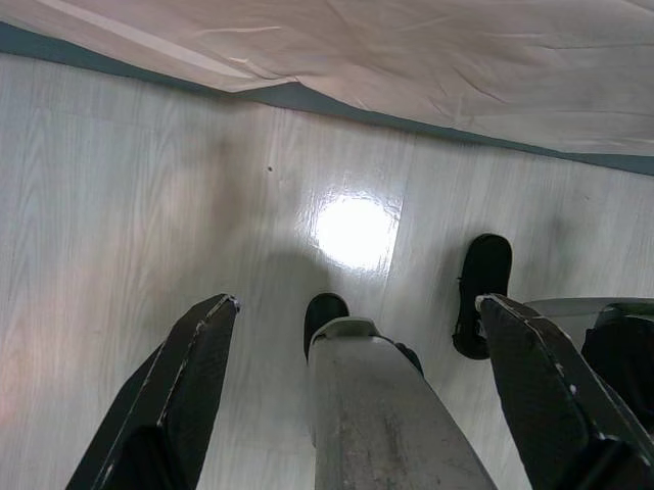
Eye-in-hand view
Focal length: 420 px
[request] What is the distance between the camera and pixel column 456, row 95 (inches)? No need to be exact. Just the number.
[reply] 14
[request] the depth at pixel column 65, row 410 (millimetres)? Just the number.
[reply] 613
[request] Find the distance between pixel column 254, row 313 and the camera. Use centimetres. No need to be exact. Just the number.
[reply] 62
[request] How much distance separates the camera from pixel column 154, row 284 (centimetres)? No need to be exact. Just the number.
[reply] 60
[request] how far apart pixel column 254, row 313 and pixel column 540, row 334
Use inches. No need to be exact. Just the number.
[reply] 22
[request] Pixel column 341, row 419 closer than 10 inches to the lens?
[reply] yes
